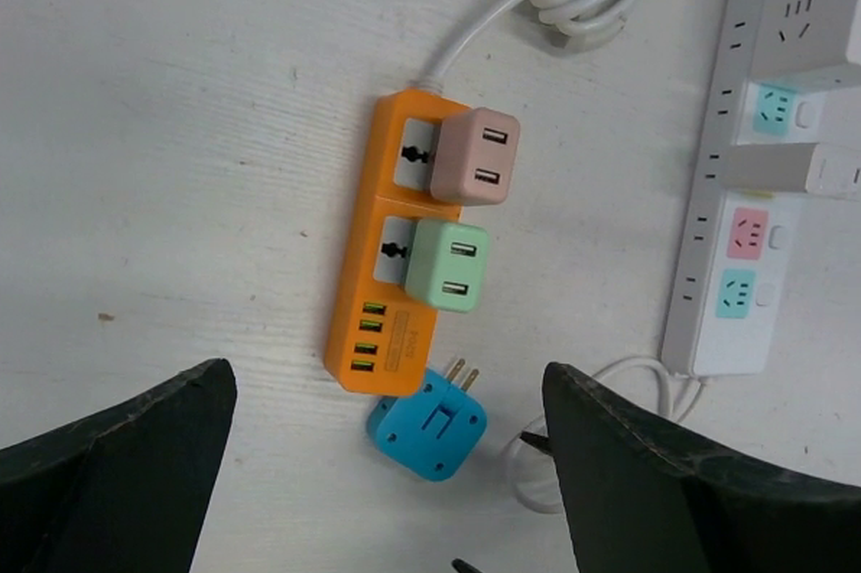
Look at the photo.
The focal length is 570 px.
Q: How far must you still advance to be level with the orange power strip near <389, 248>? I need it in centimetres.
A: About 12.6 cm.
